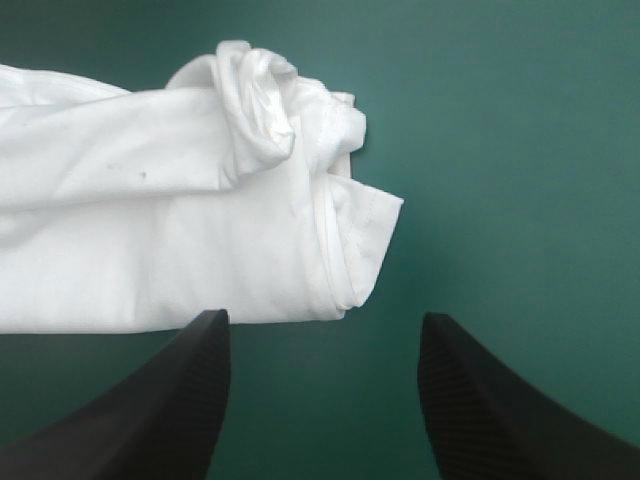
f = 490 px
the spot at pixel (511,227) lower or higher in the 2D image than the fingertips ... Higher.
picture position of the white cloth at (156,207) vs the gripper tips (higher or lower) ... Higher.
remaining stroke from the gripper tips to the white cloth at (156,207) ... 0.131 meters.
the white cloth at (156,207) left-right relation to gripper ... Left.
